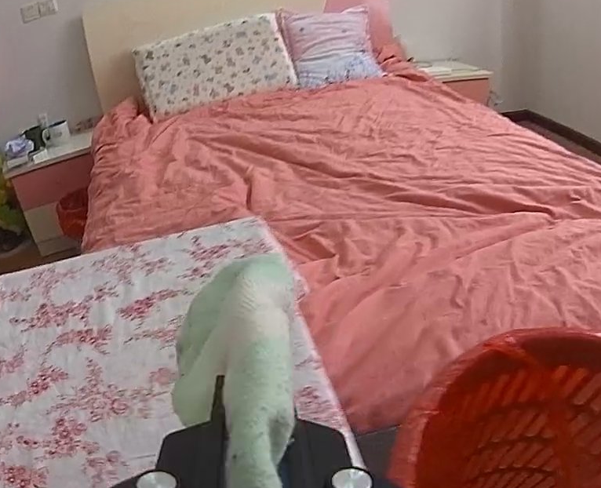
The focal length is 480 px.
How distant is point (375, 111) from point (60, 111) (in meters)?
1.479

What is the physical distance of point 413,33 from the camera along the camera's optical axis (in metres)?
2.501

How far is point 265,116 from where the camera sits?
181.1cm

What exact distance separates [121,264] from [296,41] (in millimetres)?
1881

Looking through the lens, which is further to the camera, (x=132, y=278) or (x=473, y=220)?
(x=473, y=220)

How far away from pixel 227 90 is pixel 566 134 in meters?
2.089

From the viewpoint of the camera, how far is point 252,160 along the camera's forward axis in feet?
4.773

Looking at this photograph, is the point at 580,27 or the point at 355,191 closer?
the point at 355,191

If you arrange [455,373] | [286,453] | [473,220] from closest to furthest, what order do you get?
[286,453] → [455,373] → [473,220]

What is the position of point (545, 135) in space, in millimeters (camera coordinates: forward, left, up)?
(2712, -1552, 696)

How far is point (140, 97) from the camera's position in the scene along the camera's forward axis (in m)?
2.043

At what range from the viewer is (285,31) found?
6.874 ft

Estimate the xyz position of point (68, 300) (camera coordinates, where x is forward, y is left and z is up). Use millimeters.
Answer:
(446, 233, -56)

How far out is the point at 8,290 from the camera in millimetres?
475

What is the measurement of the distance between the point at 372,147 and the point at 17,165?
1.469 m

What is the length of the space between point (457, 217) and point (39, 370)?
35.30 inches

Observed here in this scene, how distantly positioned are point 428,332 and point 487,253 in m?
0.261

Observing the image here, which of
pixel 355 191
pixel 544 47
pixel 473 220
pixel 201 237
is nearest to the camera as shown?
pixel 201 237

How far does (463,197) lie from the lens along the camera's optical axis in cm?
111.2

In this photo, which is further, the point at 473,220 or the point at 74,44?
the point at 74,44

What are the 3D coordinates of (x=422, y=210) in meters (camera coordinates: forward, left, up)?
(1.082, -0.280, 0.078)

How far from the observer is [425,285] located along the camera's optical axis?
80.9 centimetres

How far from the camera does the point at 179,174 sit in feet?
4.523
